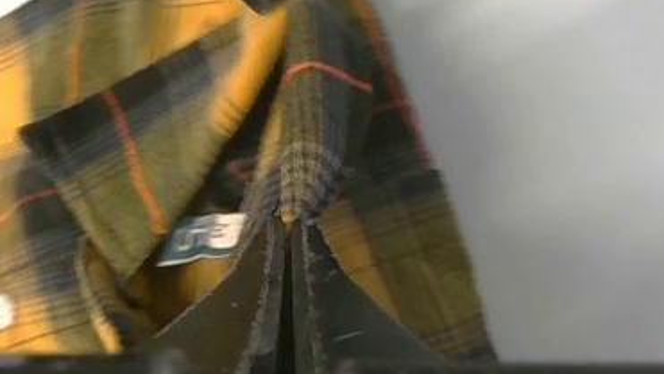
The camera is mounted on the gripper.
Side of the gripper the cloth at (x=133, y=102) is on (as seen in the image): left
Toward the white button, the cloth at (x=133, y=102) must move in the image in this vertical direction: down.
Horizontally in the image, the white button is, relative to the cloth at (x=133, y=102), to the left.
